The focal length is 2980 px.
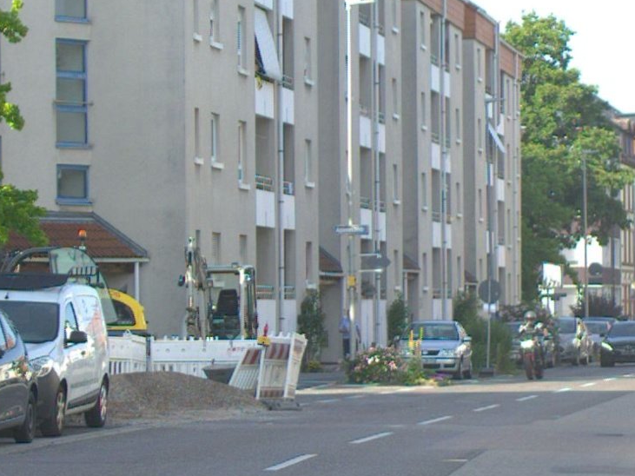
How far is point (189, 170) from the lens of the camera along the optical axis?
6626 cm

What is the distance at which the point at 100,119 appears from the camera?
220 feet

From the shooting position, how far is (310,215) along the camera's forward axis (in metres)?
77.0

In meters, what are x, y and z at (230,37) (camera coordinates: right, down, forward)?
(-1.99, -4.58, 68.53)

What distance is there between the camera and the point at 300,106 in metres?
76.3

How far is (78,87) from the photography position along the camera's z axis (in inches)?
2584

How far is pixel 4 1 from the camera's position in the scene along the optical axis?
5738 cm

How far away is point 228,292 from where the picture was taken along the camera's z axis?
6163 centimetres

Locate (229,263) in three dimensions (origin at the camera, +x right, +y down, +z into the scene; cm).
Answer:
(-181, 53, 6144)

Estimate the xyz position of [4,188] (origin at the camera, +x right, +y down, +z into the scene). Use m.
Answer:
(-6.03, -0.96, 57.28)

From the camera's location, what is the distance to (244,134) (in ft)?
229

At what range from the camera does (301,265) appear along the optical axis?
7653cm
